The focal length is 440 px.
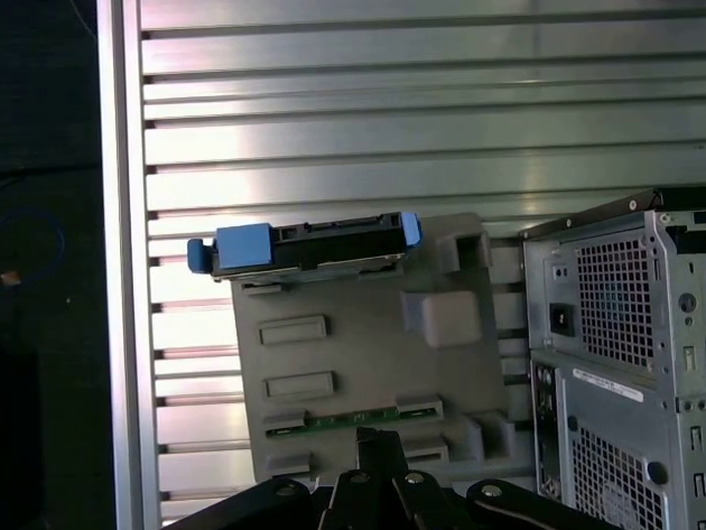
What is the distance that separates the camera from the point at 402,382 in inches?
14.51

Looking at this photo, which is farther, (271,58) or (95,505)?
(95,505)

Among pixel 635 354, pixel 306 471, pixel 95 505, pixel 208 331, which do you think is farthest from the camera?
pixel 95 505

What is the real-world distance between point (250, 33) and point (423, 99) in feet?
0.53

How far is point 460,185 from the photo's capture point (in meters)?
0.39

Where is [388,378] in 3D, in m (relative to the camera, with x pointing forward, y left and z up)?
(0.368, -0.029, -0.094)

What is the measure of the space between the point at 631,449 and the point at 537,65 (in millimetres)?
319

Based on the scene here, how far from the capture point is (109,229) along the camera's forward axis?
37.7cm

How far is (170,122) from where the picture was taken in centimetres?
38.5

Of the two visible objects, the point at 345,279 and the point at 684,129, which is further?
the point at 684,129

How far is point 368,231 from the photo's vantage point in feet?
0.75

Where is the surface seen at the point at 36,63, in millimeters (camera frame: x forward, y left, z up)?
(1197, 858, 547)

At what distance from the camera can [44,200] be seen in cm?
117.9

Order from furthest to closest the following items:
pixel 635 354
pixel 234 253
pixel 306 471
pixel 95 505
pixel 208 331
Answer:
pixel 95 505, pixel 208 331, pixel 306 471, pixel 635 354, pixel 234 253

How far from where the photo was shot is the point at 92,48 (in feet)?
3.93

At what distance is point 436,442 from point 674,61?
398 millimetres

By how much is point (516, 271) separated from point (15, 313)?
1.30 metres

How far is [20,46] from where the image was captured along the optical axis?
3.934 ft

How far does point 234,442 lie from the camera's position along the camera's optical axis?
1.214ft

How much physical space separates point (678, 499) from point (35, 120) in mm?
1494

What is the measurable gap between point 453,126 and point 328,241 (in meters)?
0.22

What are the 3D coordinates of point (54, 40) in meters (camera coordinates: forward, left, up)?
(1.202, 0.812, 0.610)

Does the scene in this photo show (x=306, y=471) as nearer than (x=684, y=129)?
Yes
